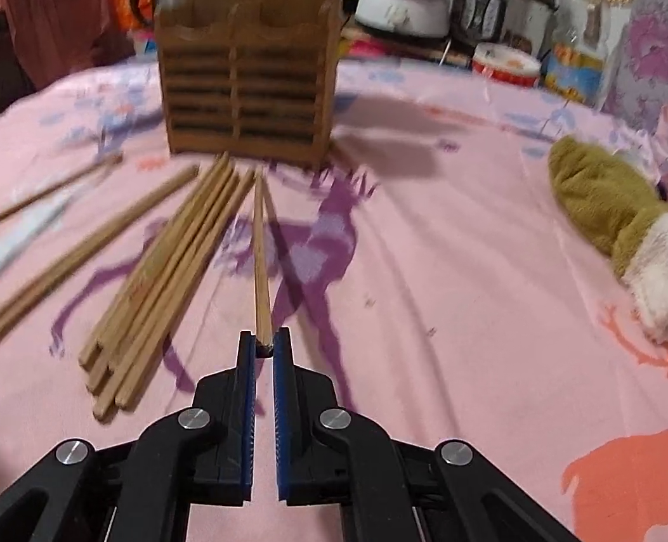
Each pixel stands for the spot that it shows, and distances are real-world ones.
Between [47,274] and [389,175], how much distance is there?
26.3 centimetres

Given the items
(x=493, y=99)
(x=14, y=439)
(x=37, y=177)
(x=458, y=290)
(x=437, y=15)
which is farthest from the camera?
(x=437, y=15)

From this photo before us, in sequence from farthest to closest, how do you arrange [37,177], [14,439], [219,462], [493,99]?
[493,99] > [37,177] > [14,439] > [219,462]

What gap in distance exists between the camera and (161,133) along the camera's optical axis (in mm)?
351

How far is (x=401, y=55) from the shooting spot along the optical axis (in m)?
0.781

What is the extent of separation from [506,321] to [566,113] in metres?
0.452

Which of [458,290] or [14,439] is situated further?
[458,290]

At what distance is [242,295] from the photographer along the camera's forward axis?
0.680 ft

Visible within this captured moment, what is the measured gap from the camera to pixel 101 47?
5.206 ft

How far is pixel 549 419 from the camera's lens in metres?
0.163

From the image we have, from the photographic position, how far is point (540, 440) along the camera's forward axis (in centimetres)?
15.4

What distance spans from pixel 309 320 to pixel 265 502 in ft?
0.309

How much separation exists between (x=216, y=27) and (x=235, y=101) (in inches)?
2.52

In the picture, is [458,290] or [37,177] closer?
[458,290]

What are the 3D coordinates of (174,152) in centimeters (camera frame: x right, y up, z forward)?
(-14.3, 10.8, 32.3)

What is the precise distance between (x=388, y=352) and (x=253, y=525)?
0.101 metres

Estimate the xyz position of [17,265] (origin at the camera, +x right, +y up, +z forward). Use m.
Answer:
(-0.210, 0.000, 0.199)

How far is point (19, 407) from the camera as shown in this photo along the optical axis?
0.135 m

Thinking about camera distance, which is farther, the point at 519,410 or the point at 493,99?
the point at 493,99

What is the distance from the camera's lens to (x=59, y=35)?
124.6cm

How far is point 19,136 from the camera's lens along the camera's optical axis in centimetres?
34.9

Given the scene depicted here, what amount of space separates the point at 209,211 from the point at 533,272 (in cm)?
22.6

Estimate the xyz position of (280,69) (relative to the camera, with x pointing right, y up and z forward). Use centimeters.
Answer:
(-3.6, 15.1, 26.4)
